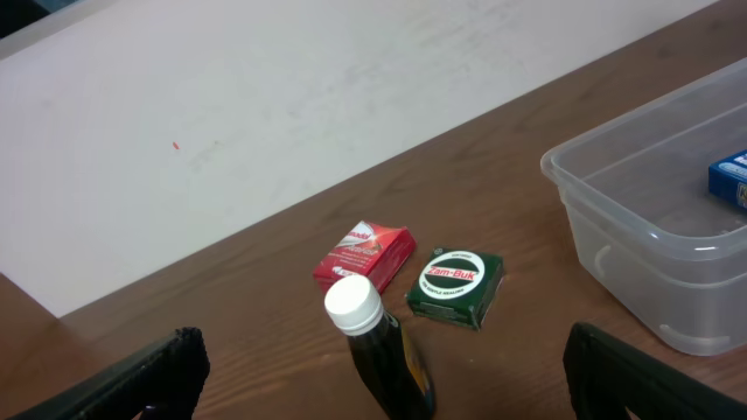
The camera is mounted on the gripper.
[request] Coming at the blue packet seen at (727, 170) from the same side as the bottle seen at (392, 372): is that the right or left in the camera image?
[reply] left
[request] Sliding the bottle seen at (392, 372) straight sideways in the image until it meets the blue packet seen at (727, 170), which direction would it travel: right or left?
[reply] right
